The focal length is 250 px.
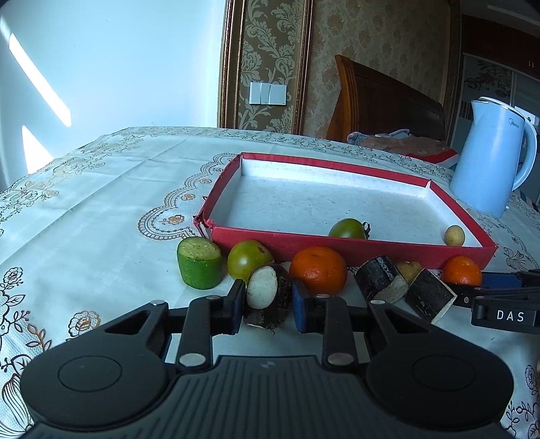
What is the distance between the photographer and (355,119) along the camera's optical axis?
3.784 ft

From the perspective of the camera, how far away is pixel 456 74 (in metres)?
1.976

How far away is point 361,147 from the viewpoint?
24.83 inches

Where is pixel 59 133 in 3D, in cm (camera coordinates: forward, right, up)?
(60.9, -72.1, 31.7)

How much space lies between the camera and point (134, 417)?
1.42 inches

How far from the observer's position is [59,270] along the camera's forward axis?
0.546 ft

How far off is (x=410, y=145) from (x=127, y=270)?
1.462 meters

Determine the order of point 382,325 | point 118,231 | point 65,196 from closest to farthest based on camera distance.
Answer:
point 382,325
point 118,231
point 65,196

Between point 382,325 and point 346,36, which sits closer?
point 382,325

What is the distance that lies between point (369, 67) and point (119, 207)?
156.4cm

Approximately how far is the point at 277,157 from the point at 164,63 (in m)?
0.689

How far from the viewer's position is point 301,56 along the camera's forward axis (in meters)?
0.920

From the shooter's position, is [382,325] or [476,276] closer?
[382,325]

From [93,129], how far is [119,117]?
104mm

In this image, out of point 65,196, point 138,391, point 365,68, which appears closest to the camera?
point 138,391

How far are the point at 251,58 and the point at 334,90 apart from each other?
0.553 meters

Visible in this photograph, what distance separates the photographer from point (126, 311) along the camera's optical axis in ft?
0.490

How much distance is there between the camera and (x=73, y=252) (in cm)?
19.0

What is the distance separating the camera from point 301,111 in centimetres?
106.4

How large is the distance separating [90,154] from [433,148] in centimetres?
180.4

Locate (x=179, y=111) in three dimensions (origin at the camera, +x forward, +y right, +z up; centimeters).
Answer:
(81.8, -31.9, 41.1)

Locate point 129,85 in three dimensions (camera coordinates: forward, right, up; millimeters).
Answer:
(678, -474, 479)

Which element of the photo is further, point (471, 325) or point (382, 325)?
point (471, 325)
